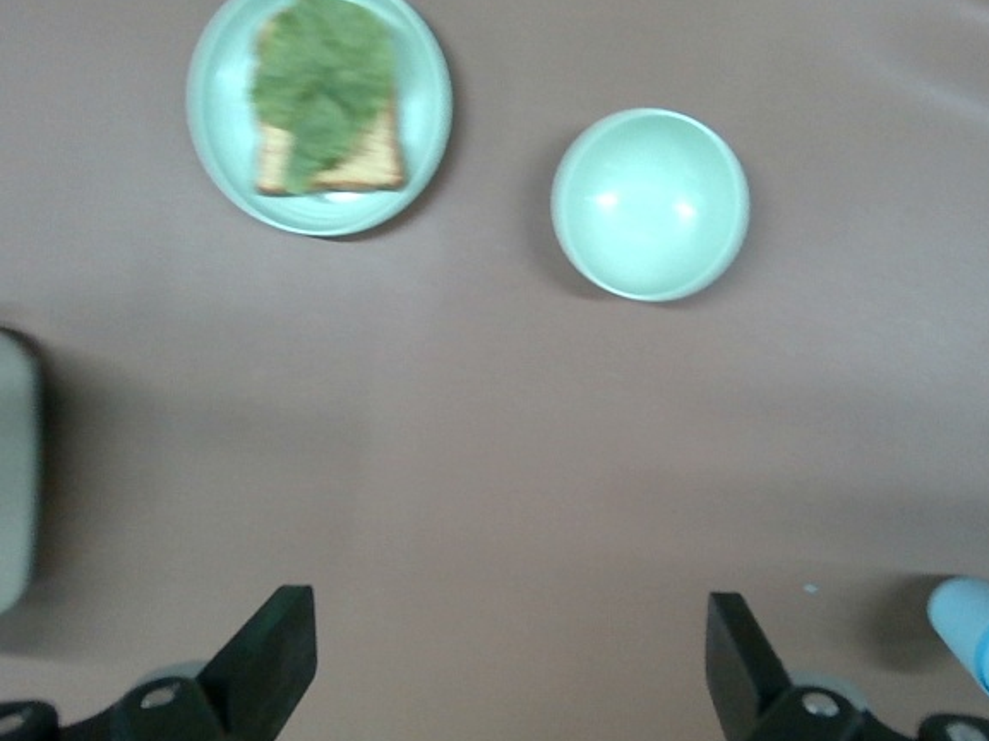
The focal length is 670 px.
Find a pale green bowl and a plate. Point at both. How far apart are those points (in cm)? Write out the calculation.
Pale green bowl: at (648, 187), depth ≈ 51.7 cm
Plate: at (223, 64), depth ≈ 51.3 cm
Difference in the image plane ≈ 34.5 cm
Depth difference = 51.7 − 51.3 = 0.4 cm
Straight-line distance = √(difference in the image plane² + depth difference²) = √(34.5² + 0.4²) = 34.5 cm
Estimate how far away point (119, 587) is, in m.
0.58
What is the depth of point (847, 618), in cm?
55.7
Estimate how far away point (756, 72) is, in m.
0.52
